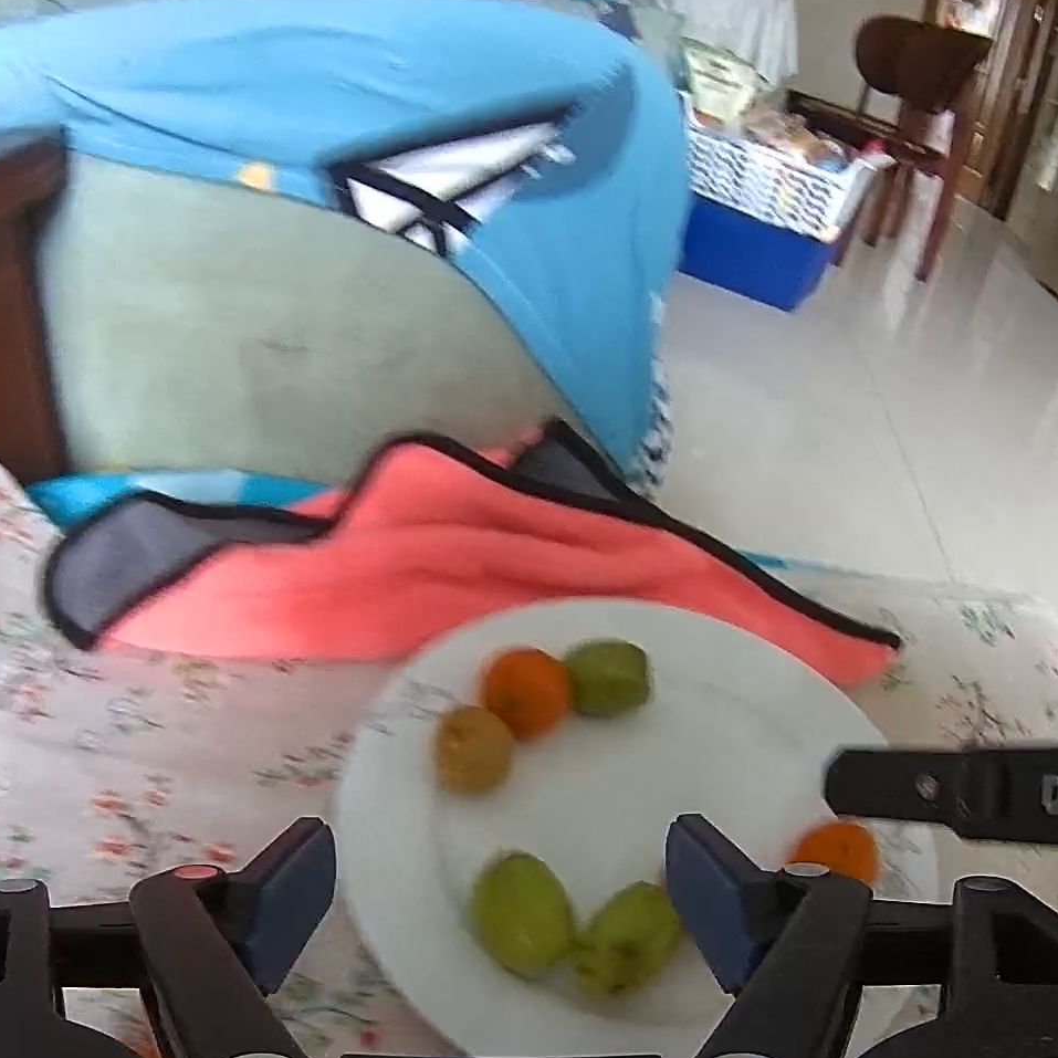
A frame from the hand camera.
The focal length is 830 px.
Given that the green fruit near (x=523, y=921) won't move, must the blue cloth near (x=265, y=92) go left or right to reach it?
Right
Horizontally in the image, is the blue cloth near (x=265, y=92) on the left or the right of the green mango near (x=609, y=671)?
Left
Does the green fruit near (x=523, y=921) have a width smaller than 0.06 m?
Yep
In image coordinates, must the blue cloth near (x=265, y=92) move up or down to reach the green fruit near (x=523, y=921)?
Down
Would the green mango near (x=609, y=671) turn out too wide for fingers spreading to 0.051 m?
Nope
Image-space vertical direction needed to move the green mango near (x=609, y=671) onto the green fruit near (x=523, y=921): up or down?
Down
